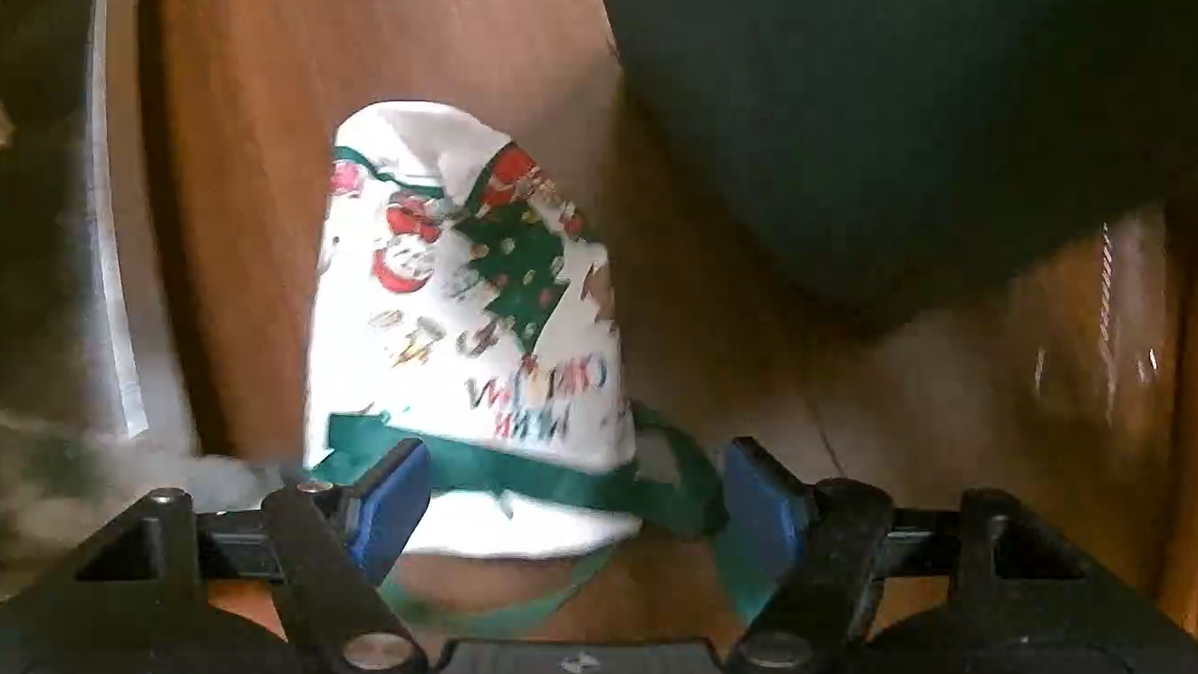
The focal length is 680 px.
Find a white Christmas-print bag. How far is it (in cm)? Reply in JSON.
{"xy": [461, 309], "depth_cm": 25.3}
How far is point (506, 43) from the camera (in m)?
0.316
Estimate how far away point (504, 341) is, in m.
0.247
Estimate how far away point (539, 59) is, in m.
0.313
